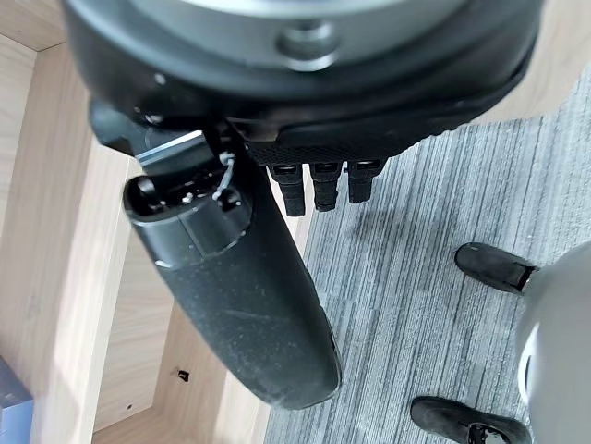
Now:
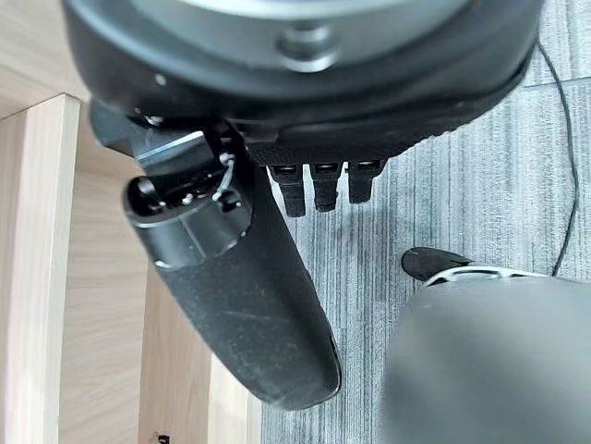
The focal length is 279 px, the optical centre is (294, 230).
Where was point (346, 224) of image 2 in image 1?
[402, 206]
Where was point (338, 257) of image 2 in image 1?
[386, 238]
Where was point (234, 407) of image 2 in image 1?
hidden
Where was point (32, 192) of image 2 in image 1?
hidden
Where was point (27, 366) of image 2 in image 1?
[90, 277]
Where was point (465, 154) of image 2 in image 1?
[557, 152]
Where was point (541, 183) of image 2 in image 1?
out of view
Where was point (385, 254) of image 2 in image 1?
[439, 245]
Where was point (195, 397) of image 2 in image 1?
hidden
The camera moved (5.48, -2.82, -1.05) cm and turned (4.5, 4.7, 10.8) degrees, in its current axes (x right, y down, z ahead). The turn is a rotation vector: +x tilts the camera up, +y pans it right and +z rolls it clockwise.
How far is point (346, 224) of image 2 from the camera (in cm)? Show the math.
In image 1: (402, 206)
Lens distortion: small
With the camera's turn undone = (402, 206) rotated by (-4.5, -4.7, -10.8) degrees = (372, 211)
Shift in x = 372 - 346 = 26 px
Pixels from centre = 372 - 294 = 78 px
Depth = (focal length × move right - pixels from centre × move ahead) / shift = (279 × 5.48 - 78 × (-1.05)) / 26 = (1528.92 - (-81.9)) / 26 = 1610.82 / 26 = 62.0 cm
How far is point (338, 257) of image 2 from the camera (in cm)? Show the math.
In image 1: (386, 238)
Lens distortion: small
With the camera's turn undone = (386, 238) rotated by (-4.5, -4.7, -10.8) degrees = (363, 245)
Shift in x = 363 - 338 = 25 px
Pixels from centre = 363 - 294 = 69 px
Depth = (focal length × move right - pixels from centre × move ahead) / shift = (279 × 5.48 - 69 × (-1.05)) / 25 = (1528.92 - (-72.45)) / 25 = 1601.37 / 25 = 64.1 cm
